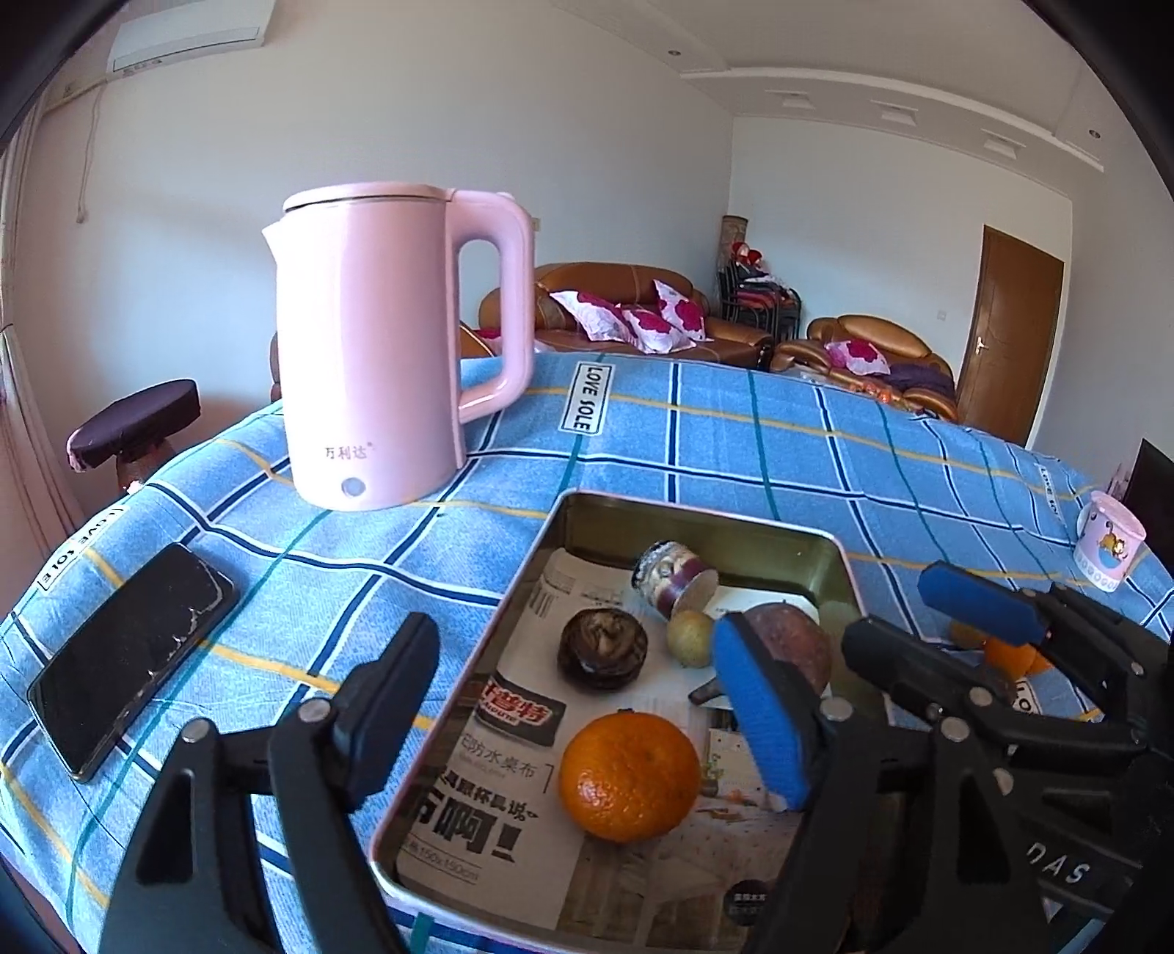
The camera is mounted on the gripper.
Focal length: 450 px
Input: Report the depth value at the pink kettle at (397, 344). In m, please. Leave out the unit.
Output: 0.254
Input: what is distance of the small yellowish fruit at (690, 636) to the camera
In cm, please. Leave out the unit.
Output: 18.3
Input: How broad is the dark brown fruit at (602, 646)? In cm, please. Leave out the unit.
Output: 3.6
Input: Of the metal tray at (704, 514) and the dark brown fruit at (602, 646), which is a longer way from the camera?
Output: metal tray
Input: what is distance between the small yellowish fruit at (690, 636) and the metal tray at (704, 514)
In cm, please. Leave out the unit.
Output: 6.7
